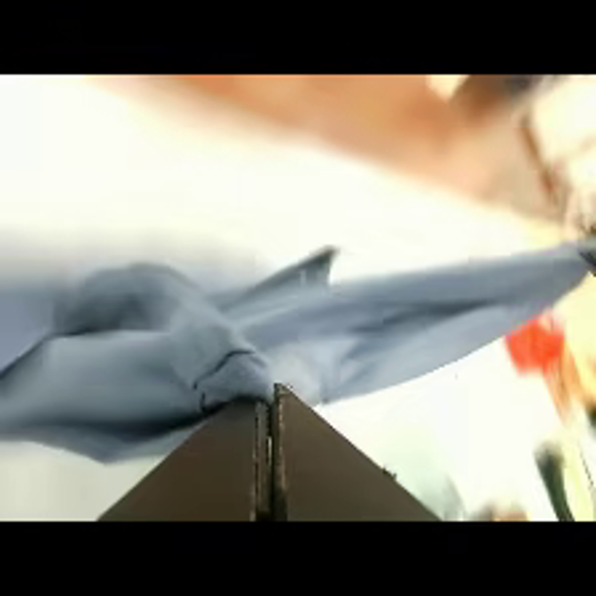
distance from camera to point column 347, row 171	1.0 m
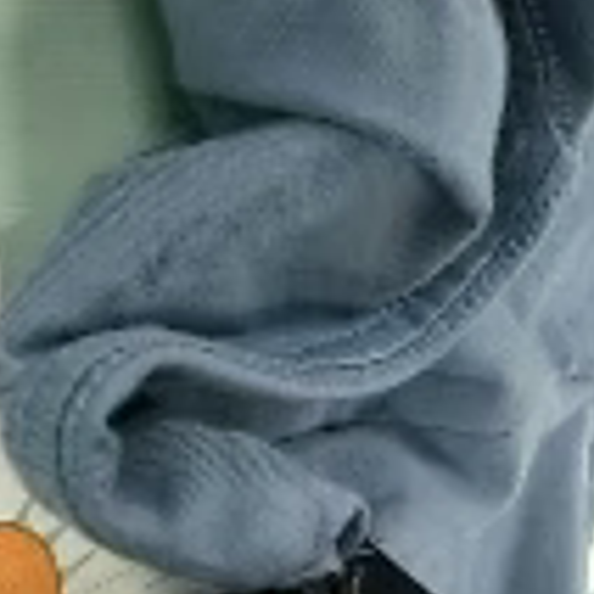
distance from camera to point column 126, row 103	0.2 m
